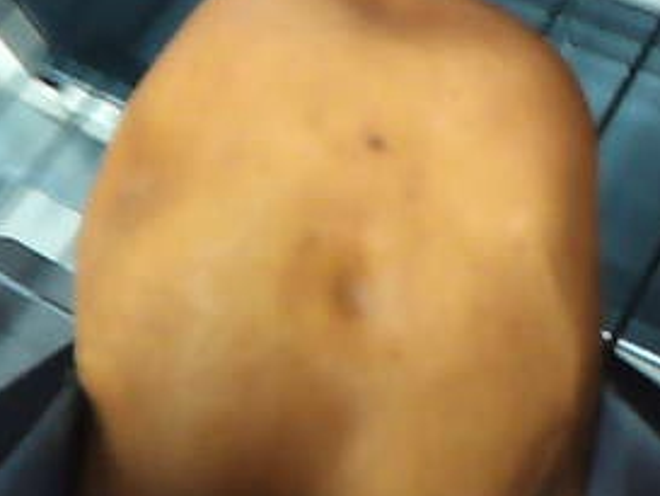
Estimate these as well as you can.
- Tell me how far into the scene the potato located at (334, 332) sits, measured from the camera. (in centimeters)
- In camera coordinates, the potato located at (334, 332) has a depth of 10 cm.
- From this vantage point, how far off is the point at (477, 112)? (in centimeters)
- The distance from the camera to the point at (477, 112) is 11 cm.
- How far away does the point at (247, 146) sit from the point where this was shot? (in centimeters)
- The distance between the lens and the point at (247, 146) is 10 cm.
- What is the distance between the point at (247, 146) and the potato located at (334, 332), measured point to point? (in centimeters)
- From the point at (247, 146) to the potato located at (334, 332) it is 2 cm.
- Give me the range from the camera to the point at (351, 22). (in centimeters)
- The range from the camera to the point at (351, 22) is 11 cm.
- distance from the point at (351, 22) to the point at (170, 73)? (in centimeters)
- The actual distance between the point at (351, 22) and the point at (170, 73) is close to 2 cm.
